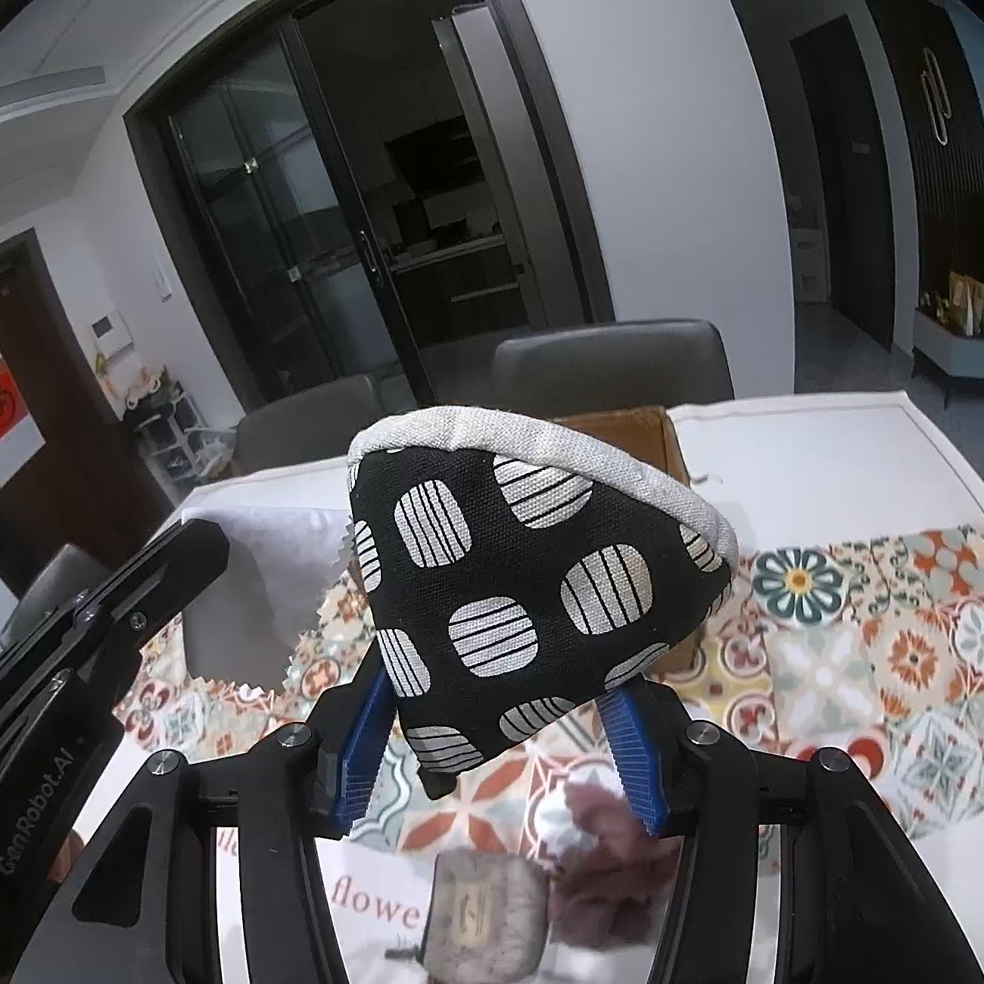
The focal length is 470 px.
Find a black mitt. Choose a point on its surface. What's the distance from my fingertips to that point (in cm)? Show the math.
Where the fingertips would meet: pixel (499, 650), depth ≈ 12.9 cm
Black mitt: pixel (528, 590), depth ≈ 8.7 cm
Forward = object depth − fingertip depth = 8.7 − 12.9 = -4.2 cm
Right of the fingertips ≈ 0.5 cm
Down from the fingertips ≈ -2.3 cm
Distance = √(forward² + right² + down²) = √((-4.2)² + 0.5² + (-2.3)²) = 4.8 cm
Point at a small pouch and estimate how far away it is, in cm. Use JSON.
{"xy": [489, 917], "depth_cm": 20.9}
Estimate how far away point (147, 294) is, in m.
1.46
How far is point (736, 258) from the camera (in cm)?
107.6
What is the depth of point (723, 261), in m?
1.10
